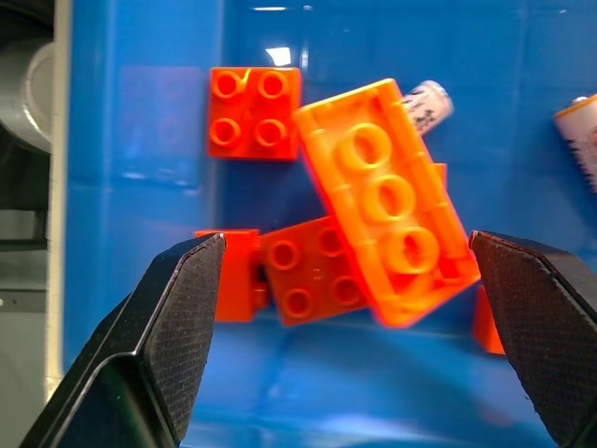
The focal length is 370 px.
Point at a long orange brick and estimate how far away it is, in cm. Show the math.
Pixel: (387, 201)
Edges: (342, 94), (437, 307)
Size in pixels = sqrt((437 - 342)^2 + (307 - 94)^2) = 233 px
Physical size ≈ 6.7 cm
Distance = focal length * physical size / size in pixels = 370 * 6.7 / 233 = 10.6 cm
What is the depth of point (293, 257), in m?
0.127
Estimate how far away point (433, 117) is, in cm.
13.7
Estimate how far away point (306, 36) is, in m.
0.151
